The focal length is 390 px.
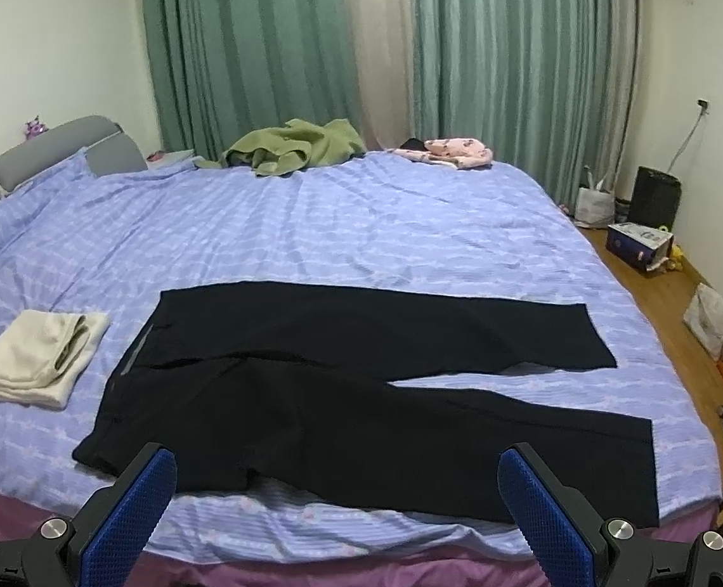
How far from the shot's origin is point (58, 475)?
0.41 metres

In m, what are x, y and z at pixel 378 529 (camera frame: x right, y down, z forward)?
(0.024, 0.276, 0.400)

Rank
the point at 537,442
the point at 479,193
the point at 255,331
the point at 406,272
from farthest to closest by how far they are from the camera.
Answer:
the point at 479,193 > the point at 406,272 > the point at 255,331 > the point at 537,442

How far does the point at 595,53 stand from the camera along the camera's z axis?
1.87m

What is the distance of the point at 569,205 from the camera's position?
2448 millimetres

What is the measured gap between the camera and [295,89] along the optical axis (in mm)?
2220

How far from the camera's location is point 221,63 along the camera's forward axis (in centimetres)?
210.5

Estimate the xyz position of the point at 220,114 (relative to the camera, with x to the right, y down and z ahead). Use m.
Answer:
(-0.908, -1.207, 2.280)

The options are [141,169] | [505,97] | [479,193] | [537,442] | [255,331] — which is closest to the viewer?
[537,442]

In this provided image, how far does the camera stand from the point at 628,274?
1885 mm

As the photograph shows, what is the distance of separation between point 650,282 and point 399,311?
1960mm

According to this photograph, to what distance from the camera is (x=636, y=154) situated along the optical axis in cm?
221.7

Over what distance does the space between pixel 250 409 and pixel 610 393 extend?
582 mm

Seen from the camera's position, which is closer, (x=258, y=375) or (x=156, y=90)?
(x=258, y=375)

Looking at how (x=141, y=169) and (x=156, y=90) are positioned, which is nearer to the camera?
(x=141, y=169)

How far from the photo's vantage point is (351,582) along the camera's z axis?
381 mm

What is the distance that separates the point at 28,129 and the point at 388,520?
2100 mm

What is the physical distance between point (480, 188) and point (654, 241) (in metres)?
1.41

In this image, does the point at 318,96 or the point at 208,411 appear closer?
the point at 208,411

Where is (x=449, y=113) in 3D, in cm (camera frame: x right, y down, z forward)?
(55.9, -112.6, 221.9)

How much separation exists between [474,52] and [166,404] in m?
2.41

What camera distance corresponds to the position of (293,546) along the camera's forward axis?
388 millimetres

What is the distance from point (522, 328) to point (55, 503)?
0.85 meters
